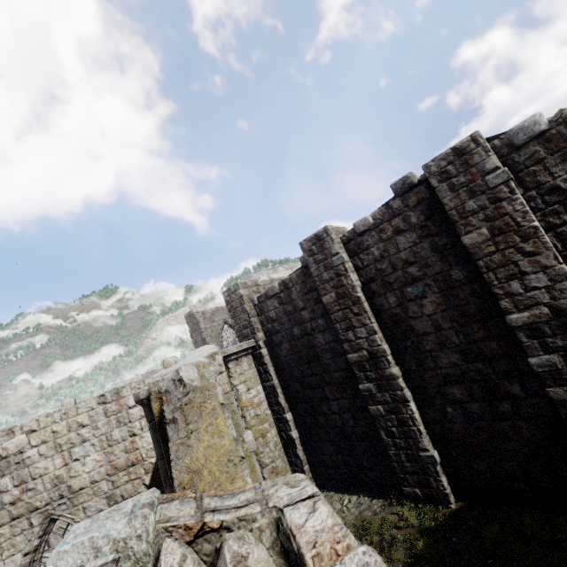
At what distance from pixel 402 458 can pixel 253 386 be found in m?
5.36

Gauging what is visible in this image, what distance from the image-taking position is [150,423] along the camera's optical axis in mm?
5191

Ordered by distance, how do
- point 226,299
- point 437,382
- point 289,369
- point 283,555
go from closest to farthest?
point 283,555 < point 437,382 < point 289,369 < point 226,299

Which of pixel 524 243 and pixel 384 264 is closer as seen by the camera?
pixel 524 243

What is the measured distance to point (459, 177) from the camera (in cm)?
661

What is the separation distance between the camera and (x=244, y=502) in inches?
63.6

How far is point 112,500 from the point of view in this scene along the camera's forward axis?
8438mm

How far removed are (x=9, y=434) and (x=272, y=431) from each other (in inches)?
317

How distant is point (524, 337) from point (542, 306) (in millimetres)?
728

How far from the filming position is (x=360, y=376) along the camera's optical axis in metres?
8.76

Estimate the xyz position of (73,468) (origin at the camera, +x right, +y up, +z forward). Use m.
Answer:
(-6.17, -5.44, 8.35)

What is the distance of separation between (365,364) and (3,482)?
1076cm

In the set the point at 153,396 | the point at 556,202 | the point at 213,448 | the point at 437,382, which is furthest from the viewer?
the point at 437,382

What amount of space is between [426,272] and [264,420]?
24.9 feet

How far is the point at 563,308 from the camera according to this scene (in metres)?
5.69

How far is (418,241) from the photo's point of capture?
7.67 meters

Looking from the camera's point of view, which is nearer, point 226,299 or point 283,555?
point 283,555

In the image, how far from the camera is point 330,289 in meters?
9.15

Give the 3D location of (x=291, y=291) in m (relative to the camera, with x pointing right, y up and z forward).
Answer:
(0.29, -0.29, 10.76)

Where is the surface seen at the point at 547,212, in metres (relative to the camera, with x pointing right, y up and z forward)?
(5.59, 1.51, 6.00)

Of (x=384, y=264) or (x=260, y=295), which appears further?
(x=260, y=295)

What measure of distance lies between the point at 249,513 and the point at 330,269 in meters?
7.88

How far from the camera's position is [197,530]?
57.8 inches
